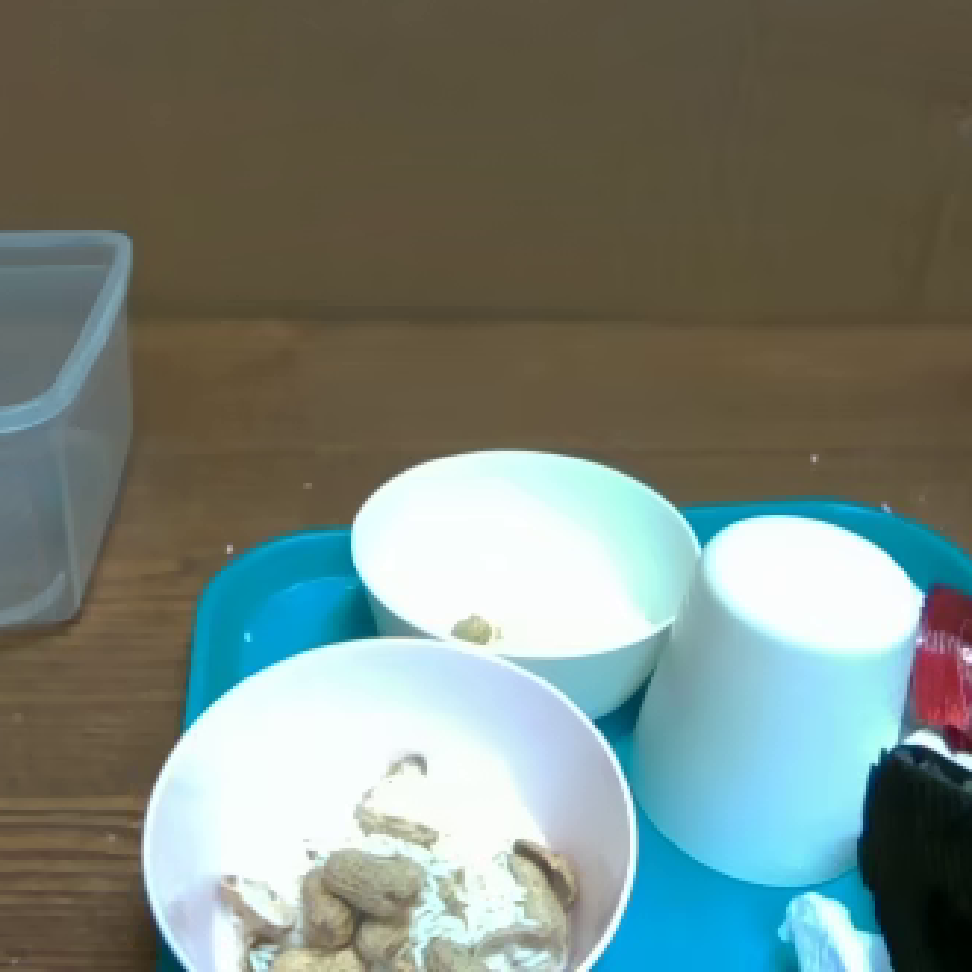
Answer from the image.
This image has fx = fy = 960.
What is the distance that the fingertips are from the small white bowl at column 522, row 540?
283 millimeters

